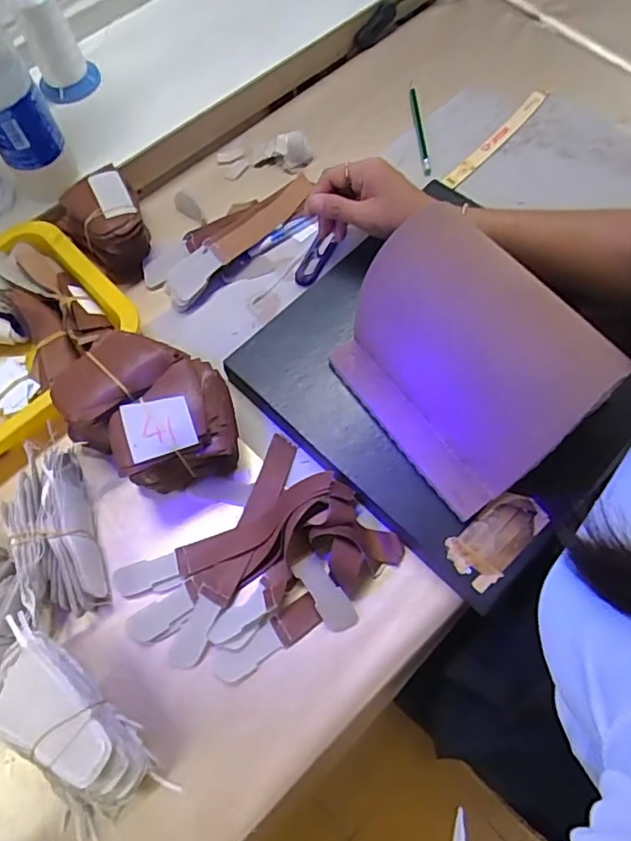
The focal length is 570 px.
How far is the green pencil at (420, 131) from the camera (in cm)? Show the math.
Edge pixels: (411, 87), (428, 177)
Physical span across the line of sight ≈ 10.5 cm
Apparent span = √((428 − 411)² + (177 − 87)²) = 92 px
Distance from the camera = focal length × physical span / apparent span = 570 × 10.5 / 92 = 65.1 cm
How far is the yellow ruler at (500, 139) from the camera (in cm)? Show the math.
Edge pixels: (447, 186), (545, 92)
Physical span across the line of sight ≈ 15.2 cm
Apparent span = √((545 − 447)² + (186 − 92)²) = 136 px
Distance from the camera = focal length × physical span / apparent span = 570 × 15.2 / 136 = 63.7 cm
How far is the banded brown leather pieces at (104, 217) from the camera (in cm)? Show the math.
Edge pixels: (72, 185), (140, 280)
Physical span across the line of sight ≈ 11.8 cm
Apparent span = √((140 − 72)² + (280 − 185)²) = 117 px
Distance from the camera = focal length × physical span / apparent span = 570 × 11.8 / 117 = 57.5 cm
